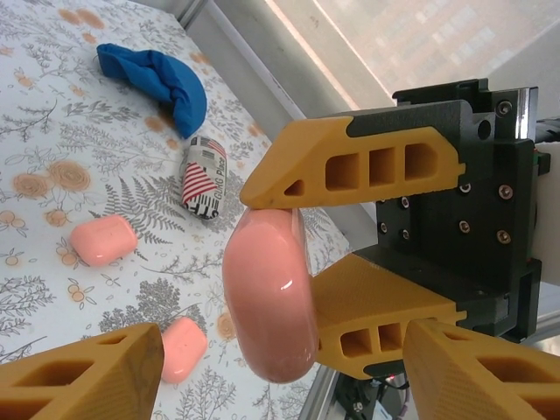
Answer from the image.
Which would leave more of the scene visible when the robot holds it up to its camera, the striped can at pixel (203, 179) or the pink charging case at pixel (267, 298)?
The pink charging case.
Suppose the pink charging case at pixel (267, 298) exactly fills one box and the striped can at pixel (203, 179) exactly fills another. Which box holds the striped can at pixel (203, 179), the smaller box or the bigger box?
The bigger box.
